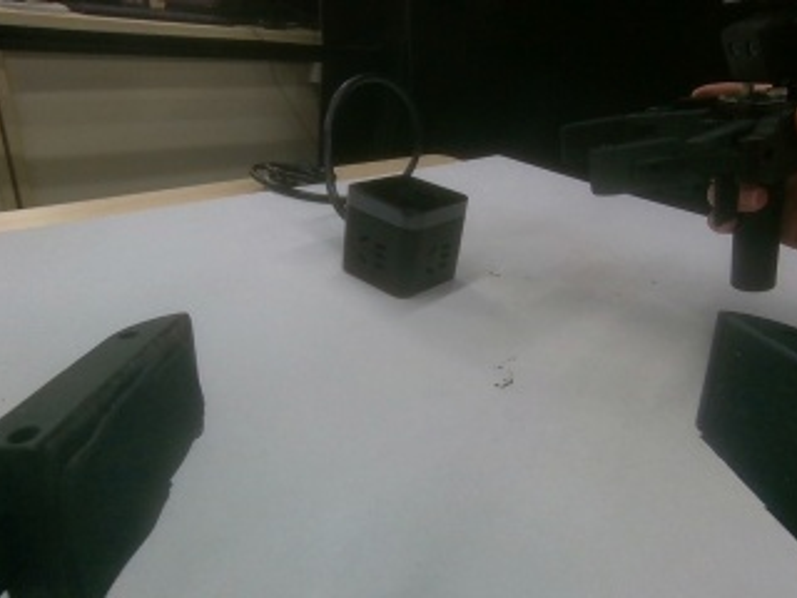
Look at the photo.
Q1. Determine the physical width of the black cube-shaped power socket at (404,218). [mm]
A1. 74

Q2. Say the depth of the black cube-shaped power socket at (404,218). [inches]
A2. 12.2

